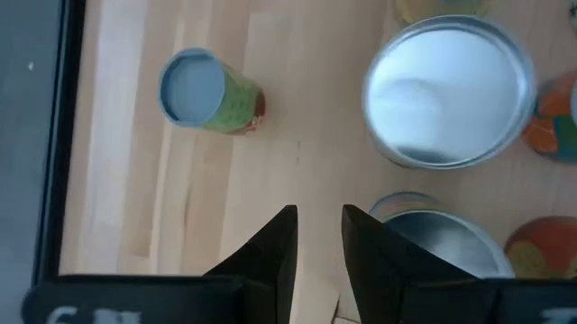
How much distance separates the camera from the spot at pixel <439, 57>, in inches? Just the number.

5.1

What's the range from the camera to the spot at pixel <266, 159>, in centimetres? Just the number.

30.7

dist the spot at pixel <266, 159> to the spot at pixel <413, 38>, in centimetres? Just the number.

19.9

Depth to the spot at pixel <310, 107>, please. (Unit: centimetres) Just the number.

29.3

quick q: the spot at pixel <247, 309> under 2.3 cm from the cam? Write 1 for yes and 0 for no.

0

